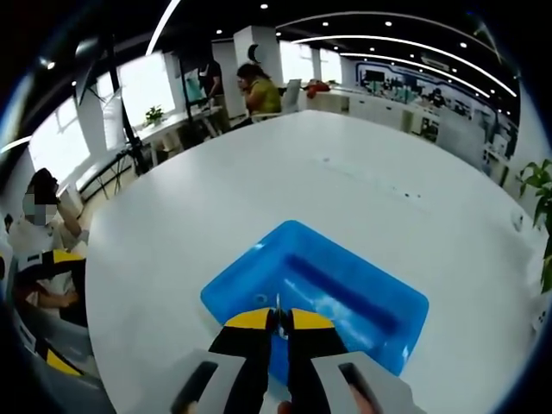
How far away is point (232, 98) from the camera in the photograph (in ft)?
11.904

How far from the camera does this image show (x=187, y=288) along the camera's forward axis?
7.81 inches

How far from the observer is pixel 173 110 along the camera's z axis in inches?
121.33

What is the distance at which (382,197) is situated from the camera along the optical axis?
0.293 m

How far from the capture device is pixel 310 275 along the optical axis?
0.195 m

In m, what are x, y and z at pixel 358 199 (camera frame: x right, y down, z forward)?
(0.138, -0.036, 0.293)

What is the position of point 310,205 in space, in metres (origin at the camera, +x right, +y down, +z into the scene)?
(0.051, -0.024, 0.292)

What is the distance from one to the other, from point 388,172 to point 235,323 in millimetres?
425

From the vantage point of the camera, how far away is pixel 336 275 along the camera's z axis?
17.7cm

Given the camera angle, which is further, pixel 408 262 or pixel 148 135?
pixel 148 135

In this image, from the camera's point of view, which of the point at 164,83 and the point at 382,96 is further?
the point at 382,96

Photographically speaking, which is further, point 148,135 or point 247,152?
point 148,135

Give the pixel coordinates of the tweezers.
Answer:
(278, 302)

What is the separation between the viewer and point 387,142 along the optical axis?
1.648 feet

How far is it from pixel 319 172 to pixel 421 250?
24.8 cm

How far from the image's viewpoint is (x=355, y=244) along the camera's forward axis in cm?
22.7

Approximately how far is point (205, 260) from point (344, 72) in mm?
7060

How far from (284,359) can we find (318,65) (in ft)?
21.915
